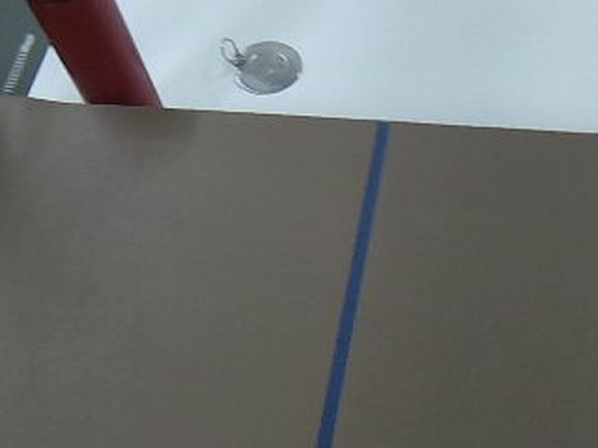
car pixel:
Car not visible.
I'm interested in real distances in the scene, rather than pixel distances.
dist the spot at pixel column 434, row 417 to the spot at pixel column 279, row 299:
14.0 centimeters.
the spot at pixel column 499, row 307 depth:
58.2 centimeters.
